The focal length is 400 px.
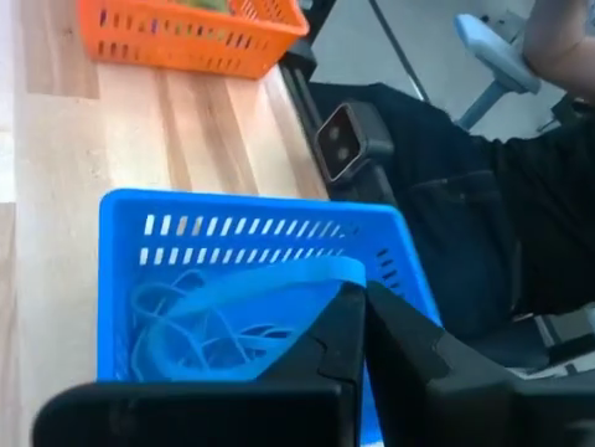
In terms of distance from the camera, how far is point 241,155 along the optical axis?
0.285m

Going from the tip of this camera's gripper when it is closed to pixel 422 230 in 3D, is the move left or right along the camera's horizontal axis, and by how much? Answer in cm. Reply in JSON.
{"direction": "right", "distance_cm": 17.3}

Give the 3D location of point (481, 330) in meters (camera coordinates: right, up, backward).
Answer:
(0.288, -0.167, -0.602)

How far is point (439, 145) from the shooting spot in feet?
2.240

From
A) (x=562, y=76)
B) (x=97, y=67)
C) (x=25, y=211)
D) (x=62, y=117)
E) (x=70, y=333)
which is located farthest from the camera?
(x=562, y=76)

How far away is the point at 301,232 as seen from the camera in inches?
8.72

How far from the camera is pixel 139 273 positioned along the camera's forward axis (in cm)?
20.8

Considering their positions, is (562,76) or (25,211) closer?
(25,211)

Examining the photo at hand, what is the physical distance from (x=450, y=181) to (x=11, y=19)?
576 mm

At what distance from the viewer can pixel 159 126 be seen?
0.269 metres

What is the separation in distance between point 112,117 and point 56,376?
0.505 ft

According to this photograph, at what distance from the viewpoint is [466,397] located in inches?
1.75

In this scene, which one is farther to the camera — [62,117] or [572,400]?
[62,117]

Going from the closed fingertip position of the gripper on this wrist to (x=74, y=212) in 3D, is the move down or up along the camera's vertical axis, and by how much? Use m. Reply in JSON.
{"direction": "up", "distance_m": 0.026}

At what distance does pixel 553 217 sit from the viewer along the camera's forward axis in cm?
57.2

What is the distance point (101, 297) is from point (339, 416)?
132 mm

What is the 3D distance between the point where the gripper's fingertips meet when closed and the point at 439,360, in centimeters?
4.6

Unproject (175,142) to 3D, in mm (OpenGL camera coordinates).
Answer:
(-79, 53, -268)

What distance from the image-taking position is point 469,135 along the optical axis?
2.335 ft

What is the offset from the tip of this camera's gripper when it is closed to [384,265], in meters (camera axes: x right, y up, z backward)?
(0.033, -0.004, -0.124)

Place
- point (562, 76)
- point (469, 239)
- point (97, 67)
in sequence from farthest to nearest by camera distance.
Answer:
point (562, 76), point (469, 239), point (97, 67)

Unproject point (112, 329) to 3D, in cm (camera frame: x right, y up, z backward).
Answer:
(-6.4, -3.7, -14.3)

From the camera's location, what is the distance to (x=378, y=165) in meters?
0.271

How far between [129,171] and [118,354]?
12.5cm

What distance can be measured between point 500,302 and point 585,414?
643 mm

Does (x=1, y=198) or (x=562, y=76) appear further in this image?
(x=562, y=76)

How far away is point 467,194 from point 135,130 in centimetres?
52.9
